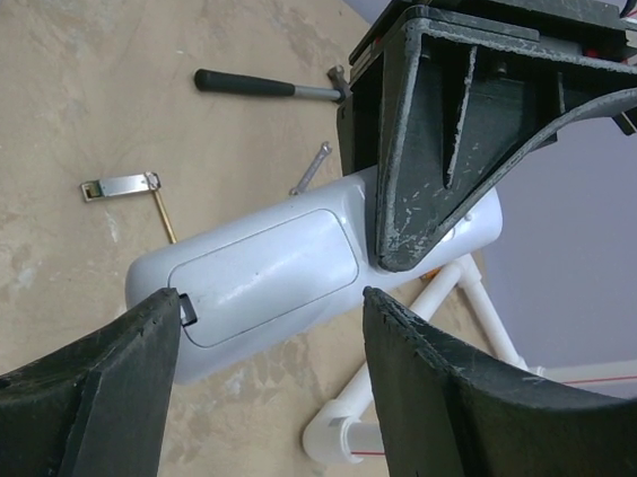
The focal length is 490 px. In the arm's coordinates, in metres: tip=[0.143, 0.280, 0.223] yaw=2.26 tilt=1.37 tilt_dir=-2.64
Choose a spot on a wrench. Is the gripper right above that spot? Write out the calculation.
Wrench: pixel (324, 152)
Spot straight below the gripper: (255, 305)
Offset right in the image: about 0.253 m
Offset up in the image: about 0.276 m
Image right, in the arm's axes = (cos(yaw), sin(yaw)) = (cos(2.26), sin(2.26)) = (-0.636, 0.772)
Image up, in the arm's axes = (-sin(yaw), cos(yaw)) = (-0.772, -0.636)
Move = offset right * image right + offset up * image up = 0.253 * (-0.636, 0.772) + 0.276 * (-0.772, -0.636) = (-0.374, 0.020) m
Target = tip + move = (0.143, 0.280) + (-0.374, 0.020) = (-0.231, 0.300) m
Length of the move = sqrt((-0.374)^2 + 0.020^2) = 0.375 m
Lined up (within 0.02 m)? 0.375 >= 0.02, so no
